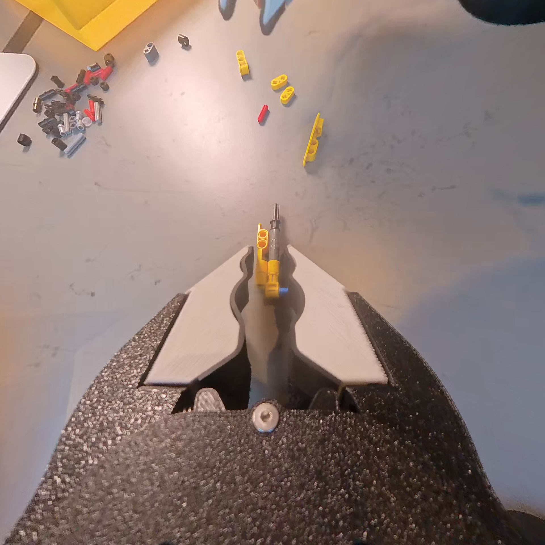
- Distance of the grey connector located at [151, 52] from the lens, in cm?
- 22.8 cm
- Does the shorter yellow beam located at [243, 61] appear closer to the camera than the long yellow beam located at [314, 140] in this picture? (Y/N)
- N
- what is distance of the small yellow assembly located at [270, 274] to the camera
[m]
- 0.140 m
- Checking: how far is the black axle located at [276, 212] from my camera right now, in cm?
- 16.2 cm
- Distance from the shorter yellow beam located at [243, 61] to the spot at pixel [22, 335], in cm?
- 28.8 cm
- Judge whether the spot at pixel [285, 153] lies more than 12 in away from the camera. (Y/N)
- N
